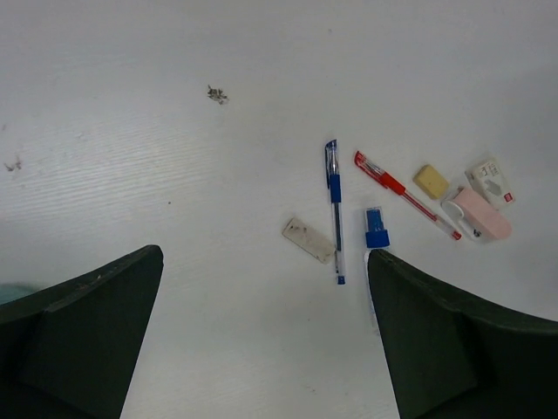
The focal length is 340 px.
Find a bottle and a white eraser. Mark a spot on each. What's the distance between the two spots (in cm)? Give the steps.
Bottle: at (377, 229), depth ≈ 33.8 cm
White eraser: at (309, 239), depth ≈ 33.8 cm
Gap across the image ≈ 6.8 cm
Depth gap = 33.8 - 33.8 = 0.0 cm
Straight-line distance = sqrt(gap across the image^2 + depth gap^2) = sqrt(6.8^2 + 0.0^2) = 6.8 cm
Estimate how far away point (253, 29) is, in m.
0.34
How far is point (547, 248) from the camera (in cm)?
39.2
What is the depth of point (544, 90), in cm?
39.5
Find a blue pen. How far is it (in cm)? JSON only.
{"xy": [333, 209], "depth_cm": 35.2}
